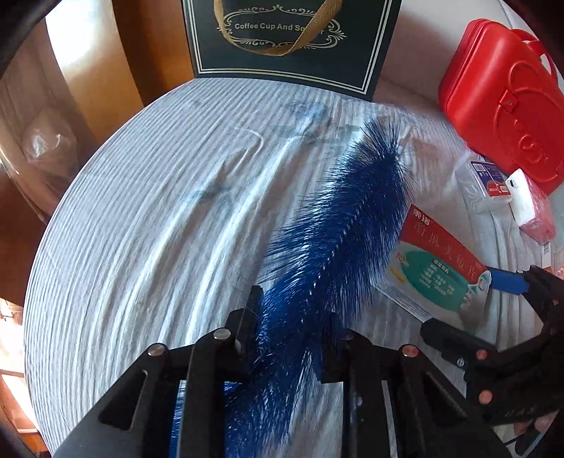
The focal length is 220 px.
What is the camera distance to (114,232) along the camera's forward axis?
0.145 metres

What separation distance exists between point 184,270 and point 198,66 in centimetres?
31.5

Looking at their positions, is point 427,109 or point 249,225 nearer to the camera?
point 249,225

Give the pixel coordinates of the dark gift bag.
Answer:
(293, 39)

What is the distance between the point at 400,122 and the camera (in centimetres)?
22.5

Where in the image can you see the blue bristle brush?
[338, 240]

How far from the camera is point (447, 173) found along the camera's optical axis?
0.191 metres

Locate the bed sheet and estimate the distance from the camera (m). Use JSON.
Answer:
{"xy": [141, 218], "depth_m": 0.151}

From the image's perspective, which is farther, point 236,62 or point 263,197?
point 236,62

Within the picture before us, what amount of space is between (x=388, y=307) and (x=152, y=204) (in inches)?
7.78

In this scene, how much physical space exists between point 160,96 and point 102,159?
0.868ft

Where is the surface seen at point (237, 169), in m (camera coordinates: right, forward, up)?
(-0.037, 0.173, 0.057)

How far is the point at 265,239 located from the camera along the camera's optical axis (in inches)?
5.81

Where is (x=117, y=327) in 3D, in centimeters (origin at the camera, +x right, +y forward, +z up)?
(-11.9, 11.4, -6.5)

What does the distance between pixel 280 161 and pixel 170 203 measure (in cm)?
9.9

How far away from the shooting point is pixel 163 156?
0.181 meters

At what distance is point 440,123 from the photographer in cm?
24.5

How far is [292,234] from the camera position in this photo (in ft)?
0.478

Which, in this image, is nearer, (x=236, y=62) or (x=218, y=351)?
(x=218, y=351)

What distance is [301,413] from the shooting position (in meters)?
0.100
